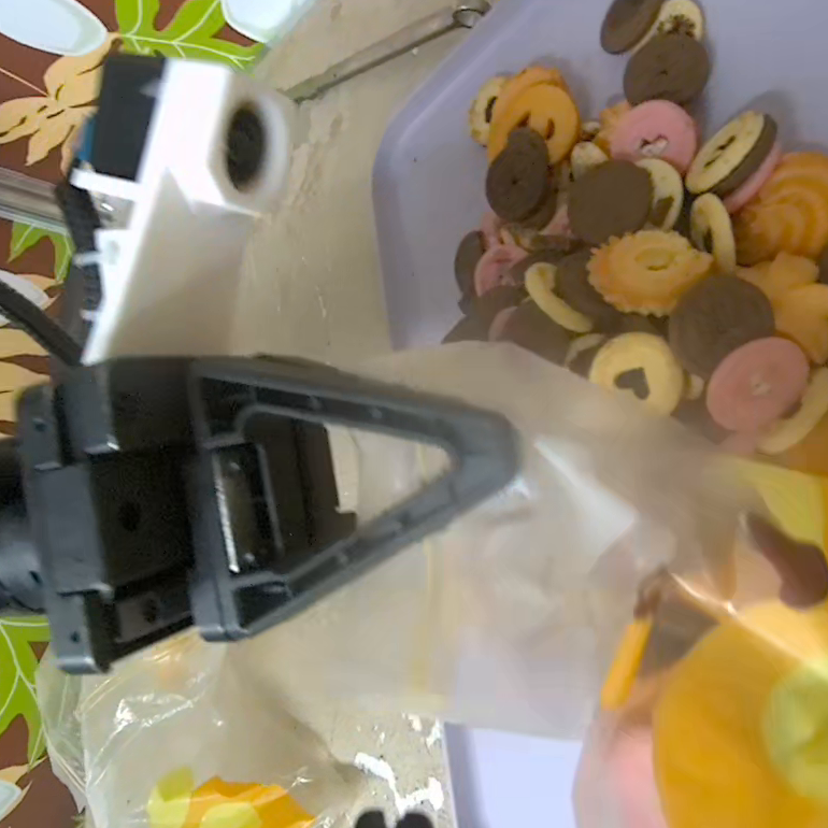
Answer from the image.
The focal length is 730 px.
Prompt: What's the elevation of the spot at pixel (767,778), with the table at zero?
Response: 9.8 cm

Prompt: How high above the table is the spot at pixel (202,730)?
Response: 5.4 cm

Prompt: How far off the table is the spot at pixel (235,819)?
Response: 5.1 cm

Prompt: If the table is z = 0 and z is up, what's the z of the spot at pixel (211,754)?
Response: 5.4 cm

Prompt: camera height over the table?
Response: 25.9 cm

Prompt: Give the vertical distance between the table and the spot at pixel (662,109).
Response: 2.5 cm

